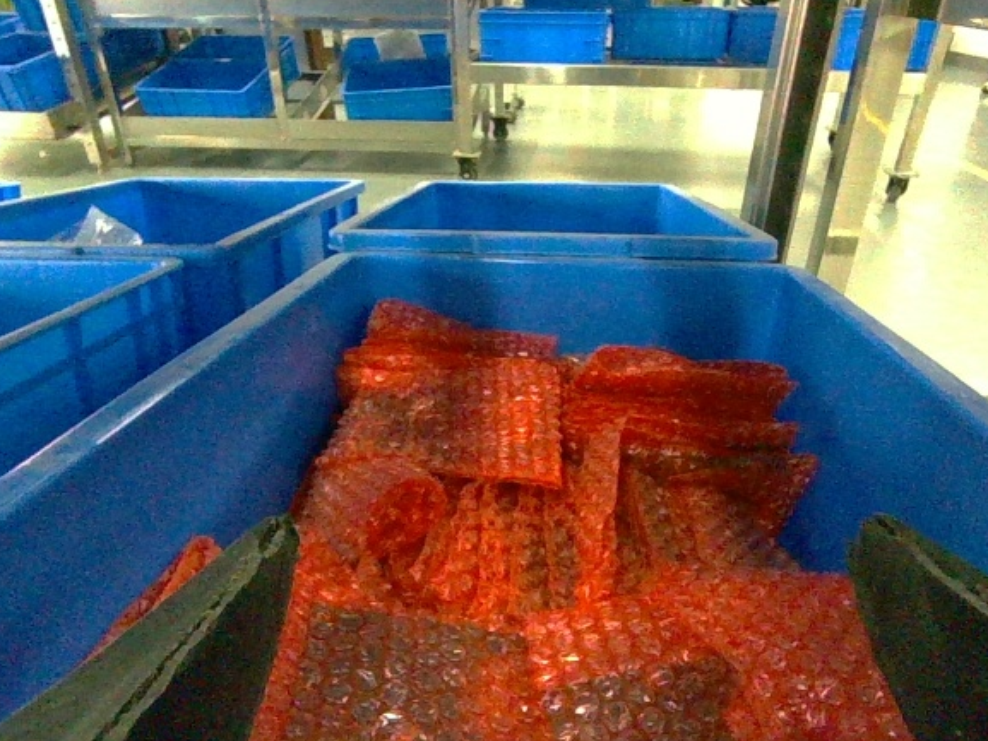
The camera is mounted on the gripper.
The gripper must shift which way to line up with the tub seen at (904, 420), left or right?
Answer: Right.
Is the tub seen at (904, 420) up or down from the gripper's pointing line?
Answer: Down.
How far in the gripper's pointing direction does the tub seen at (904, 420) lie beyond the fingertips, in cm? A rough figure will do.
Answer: 19cm.
